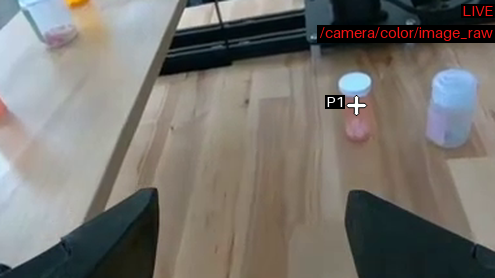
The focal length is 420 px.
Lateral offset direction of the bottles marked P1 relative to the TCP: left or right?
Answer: Right.
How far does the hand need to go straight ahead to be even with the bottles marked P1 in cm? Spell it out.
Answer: Twenty-six centimetres.
